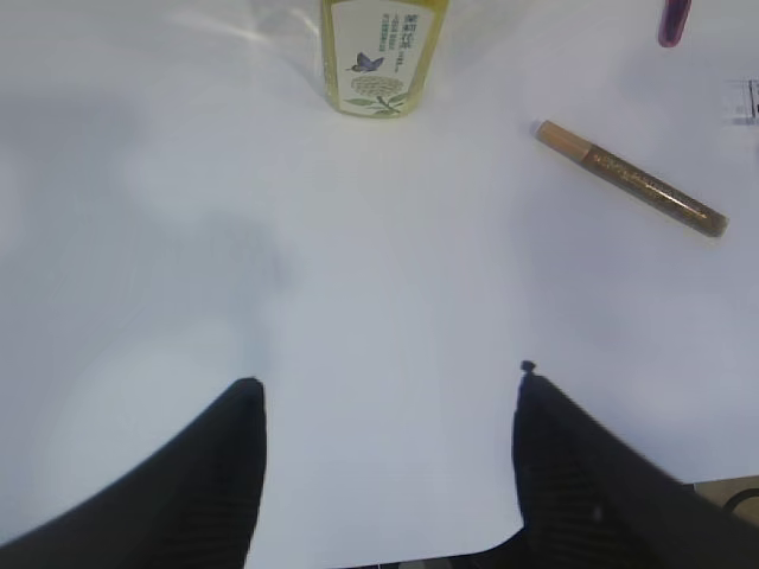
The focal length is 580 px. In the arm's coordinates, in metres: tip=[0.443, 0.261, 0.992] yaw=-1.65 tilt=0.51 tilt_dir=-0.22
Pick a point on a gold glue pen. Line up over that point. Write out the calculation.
Gold glue pen: at (591, 157)
Where the gripper would land: (356, 369)
Gap right in the picture ≈ 0.144 m
Gap up in the picture ≈ 0.131 m
Picture right, in the arm's axes = (cos(yaw), sin(yaw)) = (cos(-1.65), sin(-1.65)) = (-0.079, -0.997)
Picture up, in the arm's axes = (-sin(yaw), cos(yaw)) = (0.997, -0.079)
Move = gap right × picture right + gap up × picture up = 0.144 × (-0.079, -0.997) + 0.131 × (0.997, -0.079) = (0.119, -0.154) m
Target = tip + move = (0.443, 0.261) + (0.119, -0.154) = (0.562, 0.107) m
Length of the move = √(0.119² + (-0.154)²) = 0.195 m
Lined up already (within 0.02 m)? 0.195 ≥ 0.02, so no
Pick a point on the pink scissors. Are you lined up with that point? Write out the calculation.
Pink scissors: at (670, 24)
Where the gripper would land: (356, 369)
Gap right in the picture ≈ 0.206 m
Gap up in the picture ≈ 0.227 m
Picture right, in the arm's axes = (cos(yaw), sin(yaw)) = (cos(-1.65), sin(-1.65)) = (-0.079, -0.997)
Picture up, in the arm's axes = (-sin(yaw), cos(yaw)) = (0.997, -0.079)
Move = gap right × picture right + gap up × picture up = 0.206 × (-0.079, -0.997) + 0.227 × (0.997, -0.079) = (0.210, -0.223) m
Target = tip + move = (0.443, 0.261) + (0.210, -0.223) = (0.653, 0.038) m
Length of the move = √(0.210² + (-0.223)²) = 0.306 m
Lined up (within 0.02 m)? 0.306 ≥ 0.02, so no
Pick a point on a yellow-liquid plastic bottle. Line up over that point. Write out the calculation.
Yellow-liquid plastic bottle: at (381, 42)
Where the gripper would land: (356, 369)
Gap right in the picture ≈ 0.007 m
Gap up in the picture ≈ 0.155 m
Picture right, in the arm's axes = (cos(yaw), sin(yaw)) = (cos(-1.65), sin(-1.65)) = (-0.079, -0.997)
Picture up, in the arm's axes = (-sin(yaw), cos(yaw)) = (0.997, -0.079)
Move = gap right × picture right + gap up × picture up = 0.007 × (-0.079, -0.997) + 0.155 × (0.997, -0.079) = (0.154, -0.019) m
Target = tip + move = (0.443, 0.261) + (0.154, -0.019) = (0.597, 0.242) m
Length of the move = √(0.154² + (-0.019)²) = 0.155 m
Lined up already (within 0.02 m)? 0.155 ≥ 0.02, so no
